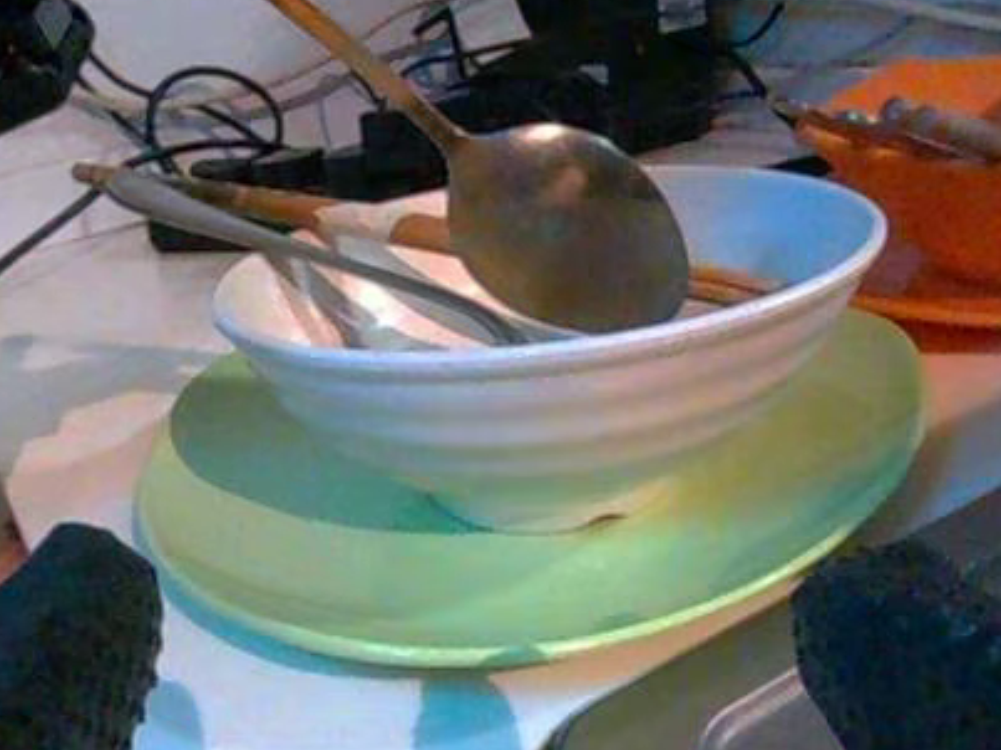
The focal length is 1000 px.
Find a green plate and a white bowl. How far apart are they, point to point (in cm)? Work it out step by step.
Green plate: pixel (299, 542), depth: about 25.4 cm
White bowl: pixel (542, 435), depth: about 19.0 cm
Difference across the image: about 5.9 cm
Depth difference = 25.4 - 19.0 = 6.4 cm
Total distance = sqrt(difference across the image^2 + depth difference^2) = sqrt(5.9^2 + 6.4^2) = 8.7 cm
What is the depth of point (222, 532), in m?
0.262
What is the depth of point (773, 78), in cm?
63.1
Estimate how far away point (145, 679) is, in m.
0.096
